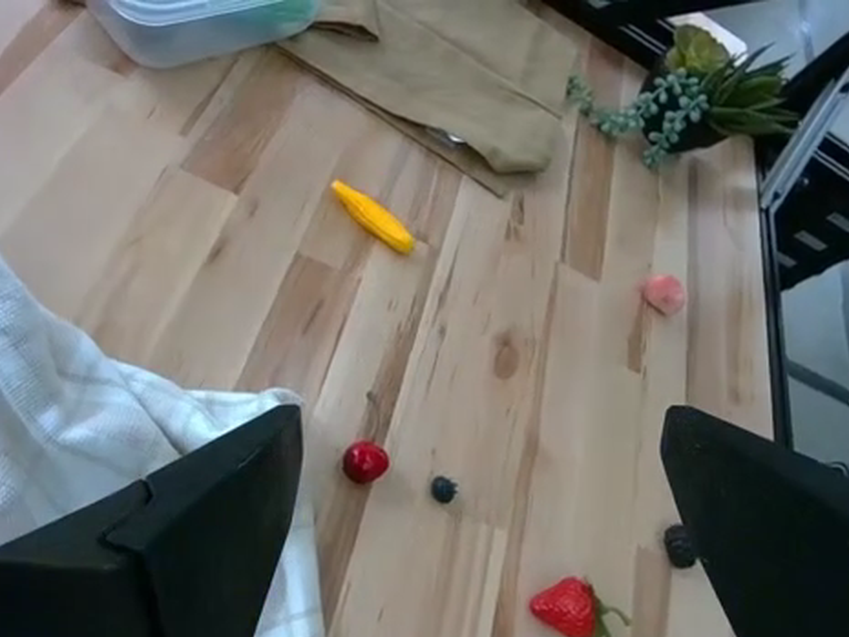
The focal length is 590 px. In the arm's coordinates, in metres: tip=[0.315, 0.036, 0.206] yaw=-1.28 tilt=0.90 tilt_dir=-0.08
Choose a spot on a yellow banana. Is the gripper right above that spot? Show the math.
Yellow banana: pixel (371, 216)
Going straight down, the gripper lands at: (276, 562)
Gap right in the image ~ 0.031 m
Gap up in the image ~ 0.210 m
Image right, in the arm's axes = (cos(yaw), sin(yaw)) = (cos(-1.28), sin(-1.28)) = (0.287, -0.958)
Image up, in the arm's axes = (-sin(yaw), cos(yaw)) = (0.958, 0.287)
Move = gap right * image right + gap up * image up = 0.031 * (0.287, -0.958) + 0.210 * (0.958, 0.287) = (0.210, 0.031) m
Target = tip + move = (0.315, 0.036) + (0.210, 0.031) = (0.525, 0.067) m
Length of the move = sqrt(0.210**2 + 0.031**2) = 0.212 m
Lined up (within 0.02 m)? 0.212 >= 0.02, so no
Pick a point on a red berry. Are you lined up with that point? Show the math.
Red berry: pixel (367, 459)
Going straight down, the gripper lands at: (276, 562)
Gap right in the image ~ 0.037 m
Gap up in the image ~ 0.051 m
Image right, in the arm's axes = (cos(yaw), sin(yaw)) = (cos(-1.28), sin(-1.28)) = (0.287, -0.958)
Image up, in the arm's axes = (-sin(yaw), cos(yaw)) = (0.958, 0.287)
Move = gap right * image right + gap up * image up = 0.037 * (0.287, -0.958) + 0.051 * (0.958, 0.287) = (0.059, -0.021) m
Target = tip + move = (0.315, 0.036) + (0.059, -0.021) = (0.374, 0.015) m
Length of the move = sqrt(0.059**2 + (-0.021)**2) = 0.063 m
Lined up (within 0.02 m)? 0.063 >= 0.02, so no
